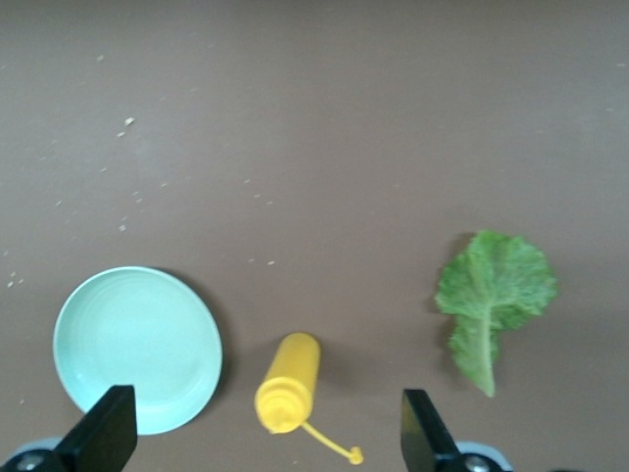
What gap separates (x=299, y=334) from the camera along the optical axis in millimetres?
517

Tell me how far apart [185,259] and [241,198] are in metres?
0.10

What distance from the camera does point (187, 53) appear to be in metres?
0.50

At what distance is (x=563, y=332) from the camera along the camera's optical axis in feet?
1.66

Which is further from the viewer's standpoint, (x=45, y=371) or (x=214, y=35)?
(x=45, y=371)

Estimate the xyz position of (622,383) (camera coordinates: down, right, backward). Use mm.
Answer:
(164, 341, -507)

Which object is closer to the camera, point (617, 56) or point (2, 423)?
point (617, 56)

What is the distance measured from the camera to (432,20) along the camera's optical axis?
479 millimetres

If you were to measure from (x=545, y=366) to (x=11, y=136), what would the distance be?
0.67m

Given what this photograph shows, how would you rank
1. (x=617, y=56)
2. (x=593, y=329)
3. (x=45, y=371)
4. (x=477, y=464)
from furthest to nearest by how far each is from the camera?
(x=45, y=371), (x=593, y=329), (x=617, y=56), (x=477, y=464)

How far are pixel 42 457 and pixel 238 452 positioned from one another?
484 millimetres

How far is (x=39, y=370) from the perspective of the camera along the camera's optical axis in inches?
21.57

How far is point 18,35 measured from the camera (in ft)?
1.66

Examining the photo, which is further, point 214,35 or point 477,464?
point 214,35

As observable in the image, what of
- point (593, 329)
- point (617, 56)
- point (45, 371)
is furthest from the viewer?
point (45, 371)

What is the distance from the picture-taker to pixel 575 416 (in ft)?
1.69

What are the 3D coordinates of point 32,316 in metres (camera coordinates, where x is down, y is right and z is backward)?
(0.099, -0.345, -0.541)

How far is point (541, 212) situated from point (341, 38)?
287 mm

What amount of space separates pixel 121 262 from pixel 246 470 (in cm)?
29.2

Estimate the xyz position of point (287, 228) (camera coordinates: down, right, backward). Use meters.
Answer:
(-0.008, -0.031, -0.511)

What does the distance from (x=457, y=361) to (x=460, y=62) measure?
0.32 m

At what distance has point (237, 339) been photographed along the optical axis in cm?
52.8

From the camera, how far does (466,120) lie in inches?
19.20
